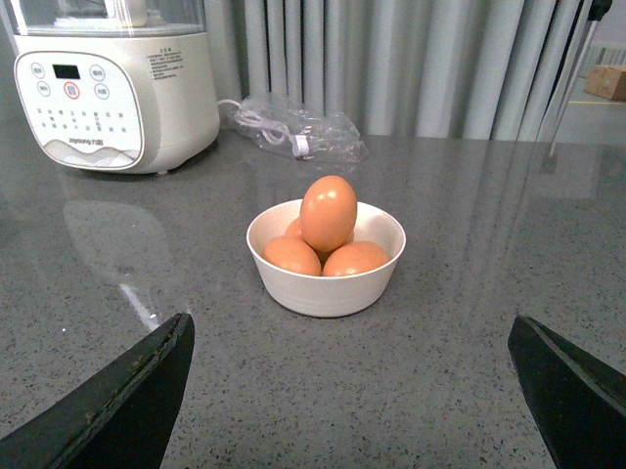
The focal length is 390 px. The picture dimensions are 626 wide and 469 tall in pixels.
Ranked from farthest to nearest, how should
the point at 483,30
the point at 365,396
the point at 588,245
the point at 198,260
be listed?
the point at 483,30, the point at 588,245, the point at 198,260, the point at 365,396

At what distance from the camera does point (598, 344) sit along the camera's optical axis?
0.259 m

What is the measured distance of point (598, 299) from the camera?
300 mm

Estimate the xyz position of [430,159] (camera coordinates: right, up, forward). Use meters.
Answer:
(0.174, 0.118, 0.576)

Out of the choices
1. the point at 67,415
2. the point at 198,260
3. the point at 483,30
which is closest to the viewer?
the point at 67,415

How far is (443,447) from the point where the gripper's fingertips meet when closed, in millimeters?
141

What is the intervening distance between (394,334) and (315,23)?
0.531 metres

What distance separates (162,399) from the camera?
84 millimetres

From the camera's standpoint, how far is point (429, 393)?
0.225 meters

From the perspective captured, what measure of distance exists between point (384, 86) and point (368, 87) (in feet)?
0.108

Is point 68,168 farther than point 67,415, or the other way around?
point 68,168

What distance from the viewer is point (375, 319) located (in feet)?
0.912

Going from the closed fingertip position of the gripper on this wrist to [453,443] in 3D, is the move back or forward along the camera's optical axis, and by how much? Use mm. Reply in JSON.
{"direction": "forward", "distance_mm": 99}

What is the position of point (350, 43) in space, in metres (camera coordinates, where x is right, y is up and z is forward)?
(0.060, 0.320, 0.631)

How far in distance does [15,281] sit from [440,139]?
2.015ft

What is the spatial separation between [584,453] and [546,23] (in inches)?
26.48

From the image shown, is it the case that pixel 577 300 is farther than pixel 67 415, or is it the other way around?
pixel 577 300

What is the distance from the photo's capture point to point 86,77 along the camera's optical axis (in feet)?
1.365

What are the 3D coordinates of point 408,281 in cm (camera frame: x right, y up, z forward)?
(7.7, -3.5, 31.8)

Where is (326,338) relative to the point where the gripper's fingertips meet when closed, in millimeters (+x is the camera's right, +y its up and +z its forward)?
(1, -44, 161)

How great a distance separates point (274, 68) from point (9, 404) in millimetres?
585

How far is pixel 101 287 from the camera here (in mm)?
306

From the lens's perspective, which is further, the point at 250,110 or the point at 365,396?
the point at 250,110

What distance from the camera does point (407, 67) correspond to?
65.3cm

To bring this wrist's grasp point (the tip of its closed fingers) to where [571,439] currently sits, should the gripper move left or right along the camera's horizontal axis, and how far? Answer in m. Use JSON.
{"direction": "right", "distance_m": 0.046}

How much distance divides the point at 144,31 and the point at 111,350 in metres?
0.343

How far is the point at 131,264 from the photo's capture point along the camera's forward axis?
0.335 metres
